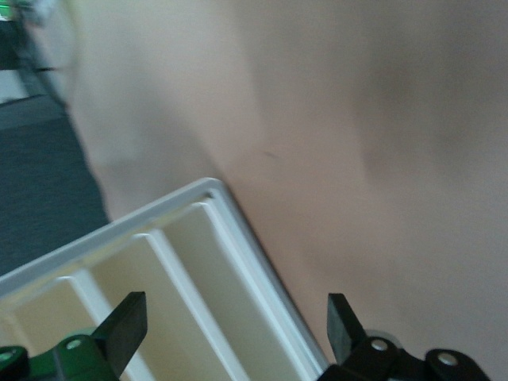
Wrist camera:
> my fingertips and the drawer fronts near <183, 285>: how far apart? Measure in cm.
approx. 12.9 centimetres
